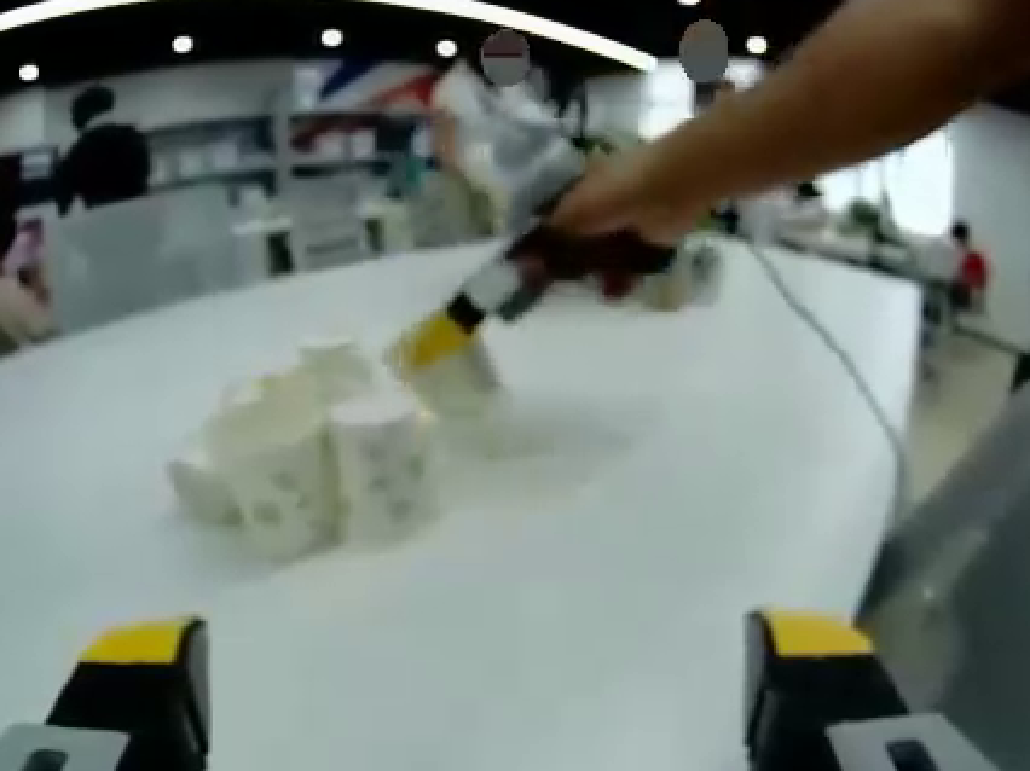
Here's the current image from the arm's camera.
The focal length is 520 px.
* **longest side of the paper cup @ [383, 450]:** 88 mm
